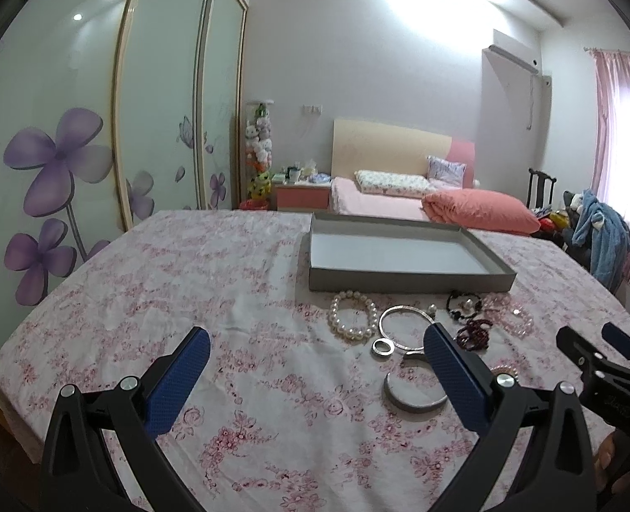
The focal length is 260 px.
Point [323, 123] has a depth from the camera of 84.9 in.
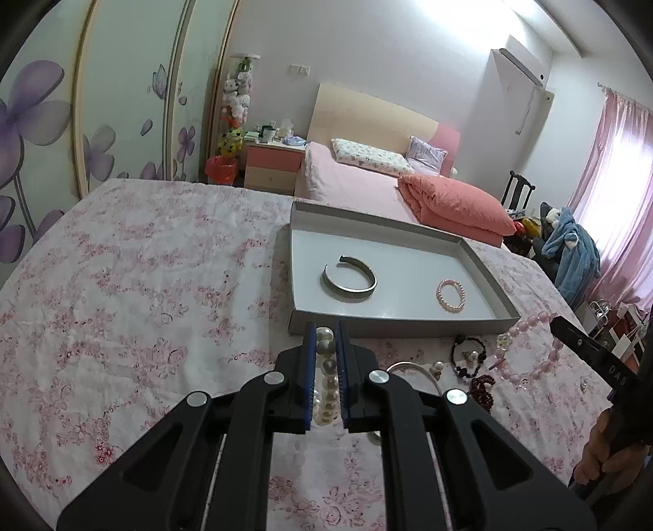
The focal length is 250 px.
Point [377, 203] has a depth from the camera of 53.8 in.
